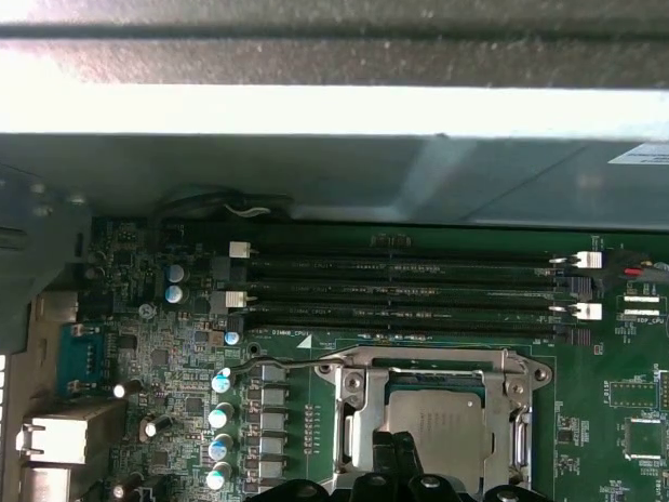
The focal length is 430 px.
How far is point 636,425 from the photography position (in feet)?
0.595

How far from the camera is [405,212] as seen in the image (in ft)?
0.574

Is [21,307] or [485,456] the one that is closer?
[21,307]

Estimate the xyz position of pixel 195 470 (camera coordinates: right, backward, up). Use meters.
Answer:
(-0.062, -0.189, -0.097)

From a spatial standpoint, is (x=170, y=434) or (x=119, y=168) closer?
(x=119, y=168)

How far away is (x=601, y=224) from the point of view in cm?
18.1

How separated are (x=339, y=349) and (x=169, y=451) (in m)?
0.089

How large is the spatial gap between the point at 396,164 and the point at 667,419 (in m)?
0.171

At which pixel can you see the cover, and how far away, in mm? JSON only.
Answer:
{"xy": [356, 419], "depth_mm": 179}

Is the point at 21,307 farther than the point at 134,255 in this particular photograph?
No

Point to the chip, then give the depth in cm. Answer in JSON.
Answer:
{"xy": [436, 419], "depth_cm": 17.7}

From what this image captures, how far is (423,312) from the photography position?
0.611ft

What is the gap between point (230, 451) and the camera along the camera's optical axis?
188 millimetres

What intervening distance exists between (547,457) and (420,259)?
0.332 feet

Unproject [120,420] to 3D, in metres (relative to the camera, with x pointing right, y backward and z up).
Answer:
(-0.094, -0.187, -0.074)

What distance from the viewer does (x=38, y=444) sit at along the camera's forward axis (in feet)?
0.538

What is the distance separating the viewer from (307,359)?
189 mm

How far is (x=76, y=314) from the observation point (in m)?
0.171

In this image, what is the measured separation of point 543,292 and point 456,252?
40 mm
